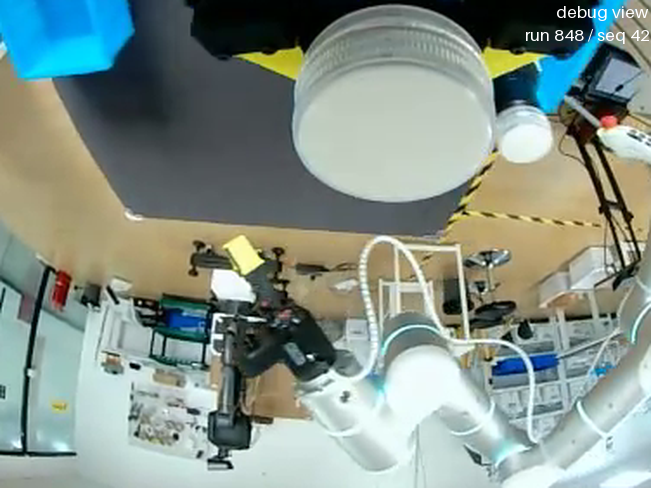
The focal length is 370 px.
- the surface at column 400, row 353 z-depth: 0.468 metres
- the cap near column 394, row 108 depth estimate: 0.066 metres
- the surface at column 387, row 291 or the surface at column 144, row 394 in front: The surface at column 387, row 291
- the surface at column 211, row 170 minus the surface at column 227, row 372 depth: -1.800 metres
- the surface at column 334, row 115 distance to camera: 0.069 metres
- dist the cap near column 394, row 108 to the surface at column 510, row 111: 0.183 metres
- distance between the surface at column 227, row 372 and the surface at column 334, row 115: 2.597 metres
